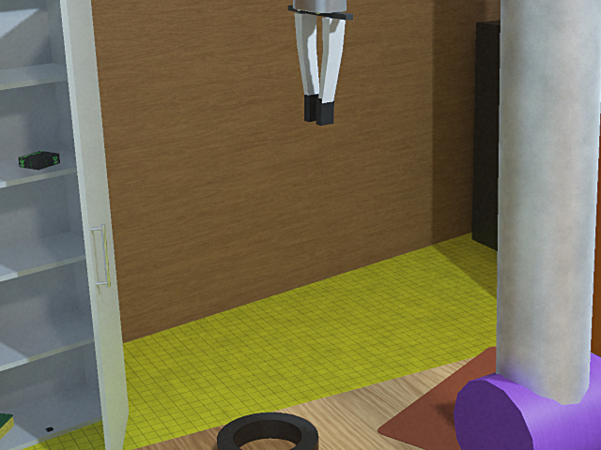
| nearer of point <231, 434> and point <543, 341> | Point <543, 341>. |
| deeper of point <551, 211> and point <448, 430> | Point <448, 430>. |
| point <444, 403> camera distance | 125 cm. |
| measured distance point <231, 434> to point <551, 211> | 47 cm. |
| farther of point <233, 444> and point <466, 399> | Point <233, 444>. |
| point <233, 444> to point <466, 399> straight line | 29 cm. |
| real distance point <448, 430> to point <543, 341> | 32 cm. |
